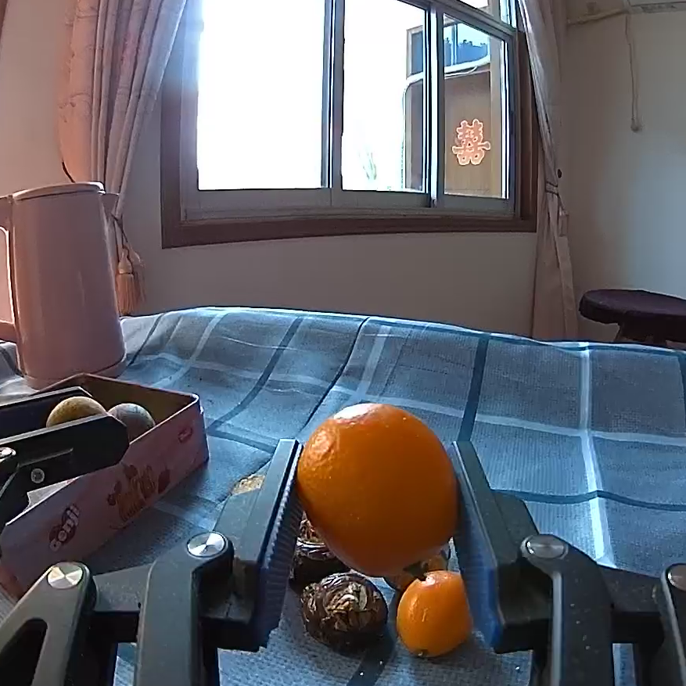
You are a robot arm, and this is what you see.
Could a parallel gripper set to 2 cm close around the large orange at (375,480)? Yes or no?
No.
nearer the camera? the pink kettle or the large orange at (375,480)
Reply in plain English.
For the pink kettle versus the large orange at (375,480), closer to the camera is the large orange.
